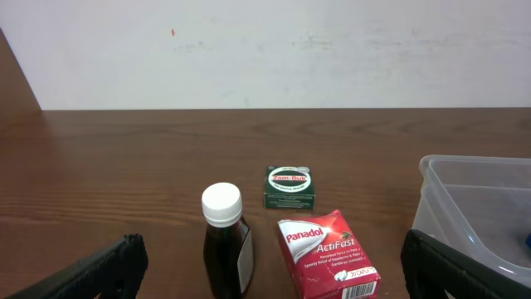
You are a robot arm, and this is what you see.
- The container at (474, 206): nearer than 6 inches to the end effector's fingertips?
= no
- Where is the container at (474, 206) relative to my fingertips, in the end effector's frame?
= right by 8.6 inches, then down by 4.1 inches, then forward by 6.1 inches
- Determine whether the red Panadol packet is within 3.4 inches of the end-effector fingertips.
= no
